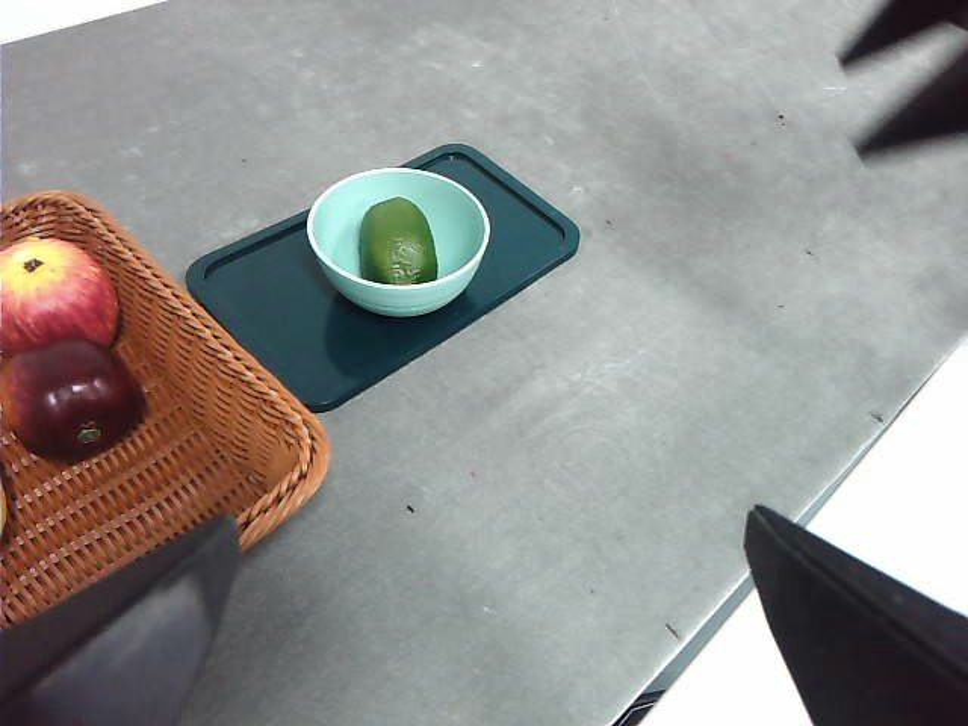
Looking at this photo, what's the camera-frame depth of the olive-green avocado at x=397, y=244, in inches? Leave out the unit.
18.1
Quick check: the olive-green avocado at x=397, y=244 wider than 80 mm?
no
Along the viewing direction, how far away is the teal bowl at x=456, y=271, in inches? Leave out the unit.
17.6
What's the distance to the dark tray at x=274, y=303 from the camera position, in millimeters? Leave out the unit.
481
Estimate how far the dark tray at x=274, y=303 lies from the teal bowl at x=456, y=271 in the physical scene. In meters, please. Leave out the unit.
0.135
